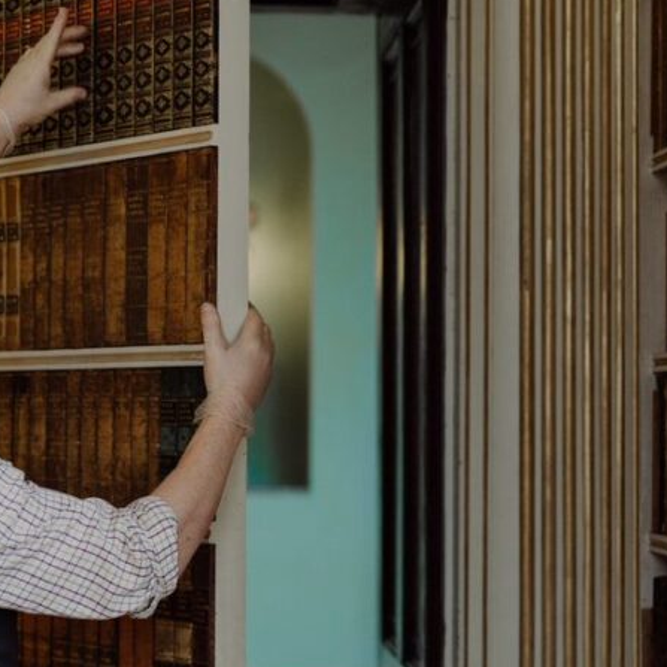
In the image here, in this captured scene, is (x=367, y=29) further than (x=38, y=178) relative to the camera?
Yes

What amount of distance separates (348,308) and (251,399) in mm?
5875

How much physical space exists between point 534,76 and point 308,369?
507 cm

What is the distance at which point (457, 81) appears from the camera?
3.33 meters

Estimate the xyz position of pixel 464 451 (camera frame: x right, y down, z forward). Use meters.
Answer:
(0.25, 0.22, 3.27)

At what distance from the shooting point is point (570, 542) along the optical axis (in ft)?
10.6

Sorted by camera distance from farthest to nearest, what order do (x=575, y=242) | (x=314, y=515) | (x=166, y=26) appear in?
(x=314, y=515) → (x=575, y=242) → (x=166, y=26)

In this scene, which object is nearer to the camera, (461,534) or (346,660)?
(461,534)

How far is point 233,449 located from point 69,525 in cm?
34

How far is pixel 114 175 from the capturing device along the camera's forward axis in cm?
265

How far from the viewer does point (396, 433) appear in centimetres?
397

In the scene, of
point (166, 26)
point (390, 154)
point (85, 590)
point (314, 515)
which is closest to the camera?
point (85, 590)

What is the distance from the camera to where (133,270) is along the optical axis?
2.62 m

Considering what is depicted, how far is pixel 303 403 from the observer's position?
8.25 metres

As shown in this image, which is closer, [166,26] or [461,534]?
[166,26]

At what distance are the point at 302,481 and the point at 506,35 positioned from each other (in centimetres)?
514

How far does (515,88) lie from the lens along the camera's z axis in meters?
3.27

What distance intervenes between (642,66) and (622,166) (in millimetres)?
183

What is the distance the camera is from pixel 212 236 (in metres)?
2.50

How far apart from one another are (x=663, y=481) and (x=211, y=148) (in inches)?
41.9

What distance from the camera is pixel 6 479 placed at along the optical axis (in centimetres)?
208

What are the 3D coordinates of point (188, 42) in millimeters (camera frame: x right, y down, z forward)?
(-213, -429, 2542)

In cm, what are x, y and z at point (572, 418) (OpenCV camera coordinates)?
(44, 16, 322)
